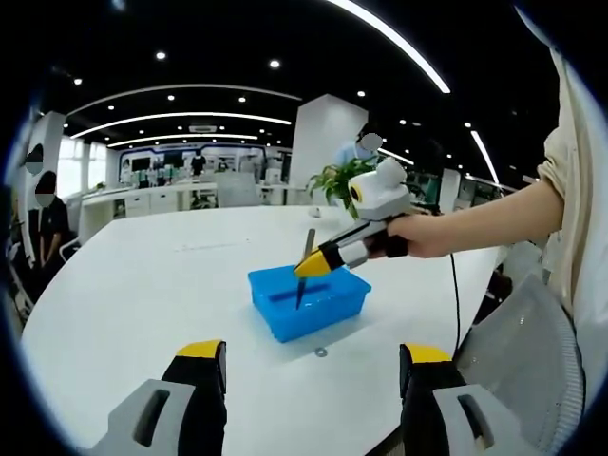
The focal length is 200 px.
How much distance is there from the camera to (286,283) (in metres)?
0.350

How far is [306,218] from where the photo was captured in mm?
993

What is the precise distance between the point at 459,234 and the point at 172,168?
221.46 inches

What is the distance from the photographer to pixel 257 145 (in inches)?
175.91

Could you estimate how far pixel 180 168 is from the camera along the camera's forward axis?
12.939 feet

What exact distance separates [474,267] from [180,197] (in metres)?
3.119

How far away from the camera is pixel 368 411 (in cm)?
15.5

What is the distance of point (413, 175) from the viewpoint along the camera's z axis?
4206 mm

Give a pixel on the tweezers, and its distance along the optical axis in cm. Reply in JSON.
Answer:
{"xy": [301, 288], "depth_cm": 27.9}

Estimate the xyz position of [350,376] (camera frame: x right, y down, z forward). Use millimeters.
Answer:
(42, 156, 204)

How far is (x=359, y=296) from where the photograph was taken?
0.305 m

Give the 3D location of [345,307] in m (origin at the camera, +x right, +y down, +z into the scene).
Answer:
(0.045, 0.091, 0.293)

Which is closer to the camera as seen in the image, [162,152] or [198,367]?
[198,367]

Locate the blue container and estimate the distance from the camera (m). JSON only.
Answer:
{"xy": [323, 308], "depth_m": 0.261}

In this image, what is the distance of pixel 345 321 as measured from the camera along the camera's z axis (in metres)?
0.306

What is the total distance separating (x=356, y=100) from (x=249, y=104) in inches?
94.48

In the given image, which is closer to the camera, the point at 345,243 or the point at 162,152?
the point at 345,243

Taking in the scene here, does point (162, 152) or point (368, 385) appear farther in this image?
point (162, 152)

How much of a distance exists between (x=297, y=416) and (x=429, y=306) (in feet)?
1.104
